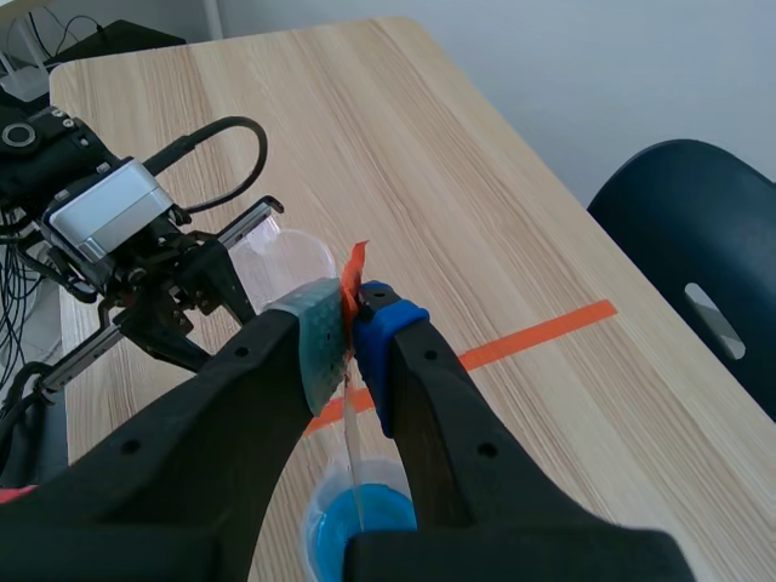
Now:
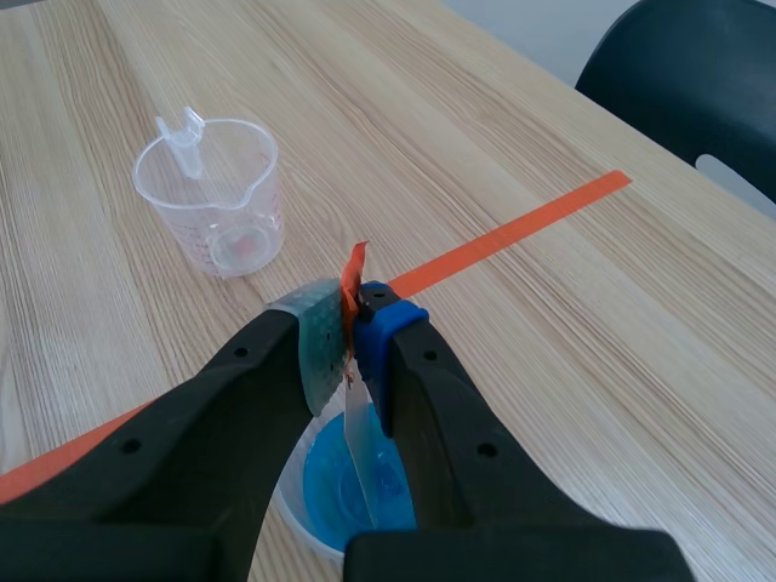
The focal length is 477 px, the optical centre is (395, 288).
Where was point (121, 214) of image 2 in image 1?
hidden
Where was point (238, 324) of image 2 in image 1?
hidden
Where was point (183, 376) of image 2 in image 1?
hidden
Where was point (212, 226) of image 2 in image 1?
hidden
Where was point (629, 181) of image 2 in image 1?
[615, 312]
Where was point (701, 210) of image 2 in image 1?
[668, 349]
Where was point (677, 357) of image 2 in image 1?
[617, 477]
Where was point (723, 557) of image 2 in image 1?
out of view
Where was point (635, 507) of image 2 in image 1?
out of view
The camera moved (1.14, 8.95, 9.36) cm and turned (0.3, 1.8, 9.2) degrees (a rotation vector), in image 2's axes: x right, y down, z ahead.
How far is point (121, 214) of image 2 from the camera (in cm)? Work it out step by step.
Same point in image 1: hidden, so can't triangulate
Estimated depth ~ 41.2 cm
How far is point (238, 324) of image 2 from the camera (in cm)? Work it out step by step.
Same point in image 1: hidden, so can't triangulate
Estimated depth ~ 34.5 cm
